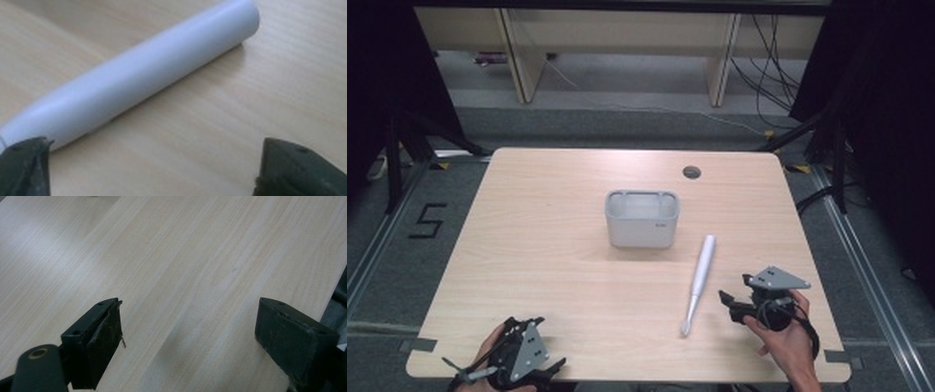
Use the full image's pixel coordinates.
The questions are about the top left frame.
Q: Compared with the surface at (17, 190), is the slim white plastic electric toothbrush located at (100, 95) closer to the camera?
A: no
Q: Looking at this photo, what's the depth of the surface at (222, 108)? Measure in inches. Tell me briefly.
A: Looking through the camera, the surface at (222, 108) is about 8 in away.
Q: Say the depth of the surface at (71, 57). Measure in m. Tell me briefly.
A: Measured from the camera, the surface at (71, 57) is 0.20 m away.
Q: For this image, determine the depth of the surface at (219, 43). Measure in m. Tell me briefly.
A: From the lens, the surface at (219, 43) is about 0.21 m away.
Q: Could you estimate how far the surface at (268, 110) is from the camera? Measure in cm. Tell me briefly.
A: In camera coordinates, the surface at (268, 110) has a depth of 20 cm.
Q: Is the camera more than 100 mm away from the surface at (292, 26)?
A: yes
